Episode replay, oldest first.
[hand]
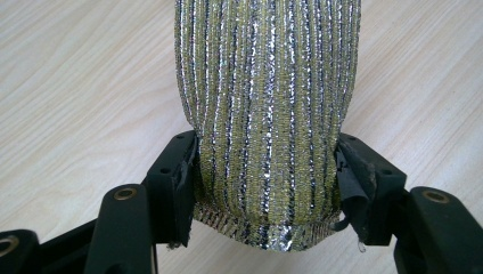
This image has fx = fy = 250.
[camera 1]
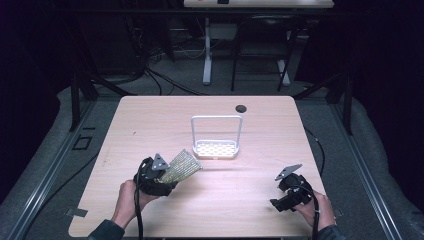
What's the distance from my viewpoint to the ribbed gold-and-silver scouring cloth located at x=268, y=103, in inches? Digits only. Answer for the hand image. 3.0
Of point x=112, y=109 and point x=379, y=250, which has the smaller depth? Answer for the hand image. point x=379, y=250
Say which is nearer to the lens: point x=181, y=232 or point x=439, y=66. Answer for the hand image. point x=181, y=232
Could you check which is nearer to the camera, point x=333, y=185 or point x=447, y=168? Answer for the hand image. point x=333, y=185
